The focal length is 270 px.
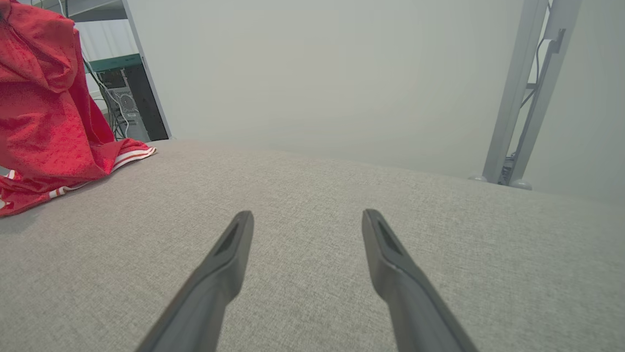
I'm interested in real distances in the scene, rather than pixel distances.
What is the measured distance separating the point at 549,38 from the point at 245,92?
0.64 m

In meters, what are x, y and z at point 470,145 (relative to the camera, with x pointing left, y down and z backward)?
(-0.312, -0.059, -0.546)

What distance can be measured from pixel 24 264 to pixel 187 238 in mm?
149

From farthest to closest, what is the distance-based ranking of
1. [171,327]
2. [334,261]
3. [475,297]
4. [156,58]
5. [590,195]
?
[156,58] → [590,195] → [334,261] → [475,297] → [171,327]

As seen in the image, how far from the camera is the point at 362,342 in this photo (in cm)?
13.5

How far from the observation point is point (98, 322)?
0.517 feet

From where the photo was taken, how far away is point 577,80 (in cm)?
43.5

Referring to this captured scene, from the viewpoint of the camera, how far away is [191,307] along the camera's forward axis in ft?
0.21

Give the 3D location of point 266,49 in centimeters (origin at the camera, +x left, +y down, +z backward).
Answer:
(11.2, -30.0, -66.0)

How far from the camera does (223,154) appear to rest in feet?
1.40

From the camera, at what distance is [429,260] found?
0.601 ft

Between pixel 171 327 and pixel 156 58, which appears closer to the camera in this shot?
pixel 171 327

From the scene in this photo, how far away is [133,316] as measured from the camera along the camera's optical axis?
0.16 m

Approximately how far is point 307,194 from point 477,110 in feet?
1.37

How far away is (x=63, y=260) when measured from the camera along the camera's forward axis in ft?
0.69

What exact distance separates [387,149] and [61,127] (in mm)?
573

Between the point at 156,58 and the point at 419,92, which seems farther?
the point at 156,58
